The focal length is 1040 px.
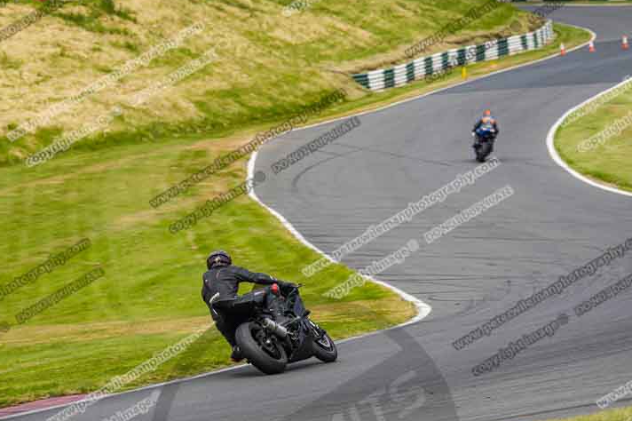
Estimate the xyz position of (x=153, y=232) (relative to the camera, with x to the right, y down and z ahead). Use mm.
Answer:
(-4084, 545, 26037)

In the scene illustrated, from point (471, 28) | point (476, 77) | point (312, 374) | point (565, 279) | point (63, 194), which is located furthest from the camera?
point (471, 28)

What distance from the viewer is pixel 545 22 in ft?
210

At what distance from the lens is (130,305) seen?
2006 centimetres

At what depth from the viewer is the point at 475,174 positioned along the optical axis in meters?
29.2

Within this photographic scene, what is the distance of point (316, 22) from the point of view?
57.4 m

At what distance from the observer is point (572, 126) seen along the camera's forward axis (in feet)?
118

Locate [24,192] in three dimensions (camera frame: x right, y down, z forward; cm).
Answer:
(-877, -55, 3121)

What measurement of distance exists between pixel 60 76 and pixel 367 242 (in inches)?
1005

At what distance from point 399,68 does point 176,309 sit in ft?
109

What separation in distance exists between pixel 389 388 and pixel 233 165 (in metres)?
23.6

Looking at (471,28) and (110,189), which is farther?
(471,28)

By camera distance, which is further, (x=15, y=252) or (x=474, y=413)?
(x=15, y=252)

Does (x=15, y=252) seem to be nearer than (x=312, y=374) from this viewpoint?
No

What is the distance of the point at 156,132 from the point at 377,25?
71.1ft

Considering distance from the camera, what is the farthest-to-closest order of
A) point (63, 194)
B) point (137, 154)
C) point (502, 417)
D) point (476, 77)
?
point (476, 77)
point (137, 154)
point (63, 194)
point (502, 417)

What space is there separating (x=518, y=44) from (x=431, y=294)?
41.4 metres

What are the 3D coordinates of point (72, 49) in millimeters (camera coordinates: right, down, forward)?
(-10894, -7203, 46394)

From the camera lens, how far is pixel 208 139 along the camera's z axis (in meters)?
39.1

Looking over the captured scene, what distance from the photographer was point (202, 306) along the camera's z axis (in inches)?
761

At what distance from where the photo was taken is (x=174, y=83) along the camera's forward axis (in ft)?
150

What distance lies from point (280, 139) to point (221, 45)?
1413 centimetres

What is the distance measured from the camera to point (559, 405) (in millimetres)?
9812
